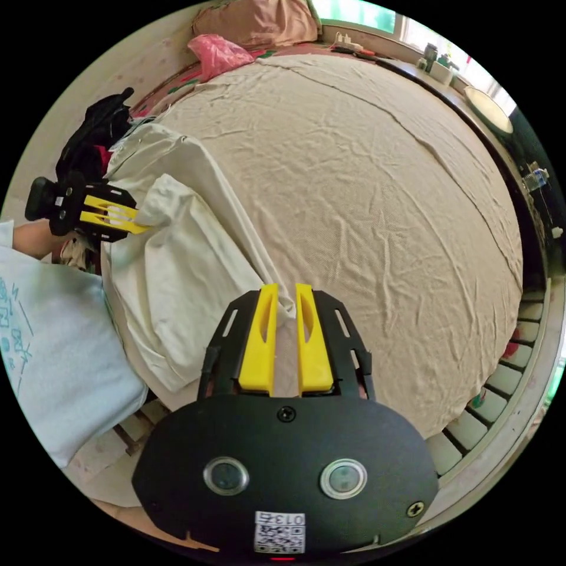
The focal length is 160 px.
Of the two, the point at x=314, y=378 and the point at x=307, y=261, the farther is the point at x=307, y=261.
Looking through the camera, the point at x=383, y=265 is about 19.5 cm away.
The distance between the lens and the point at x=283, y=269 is 20.9 cm.
